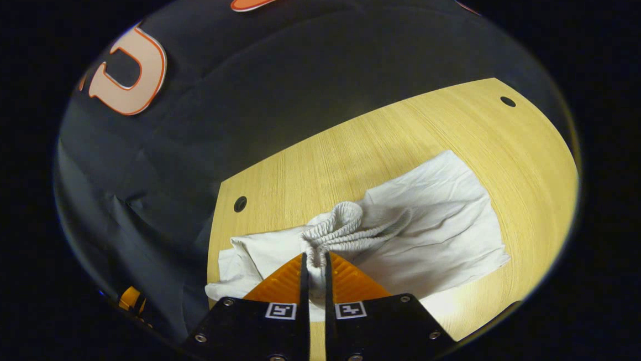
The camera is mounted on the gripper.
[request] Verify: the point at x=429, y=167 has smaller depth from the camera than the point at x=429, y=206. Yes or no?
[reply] No
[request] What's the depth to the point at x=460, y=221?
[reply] ~17.9 centimeters
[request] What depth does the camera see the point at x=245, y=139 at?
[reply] ~43.5 centimeters
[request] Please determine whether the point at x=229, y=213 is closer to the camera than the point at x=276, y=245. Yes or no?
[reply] No
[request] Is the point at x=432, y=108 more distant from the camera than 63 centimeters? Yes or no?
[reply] No
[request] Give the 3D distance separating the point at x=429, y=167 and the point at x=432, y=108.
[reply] ~24.4 centimeters
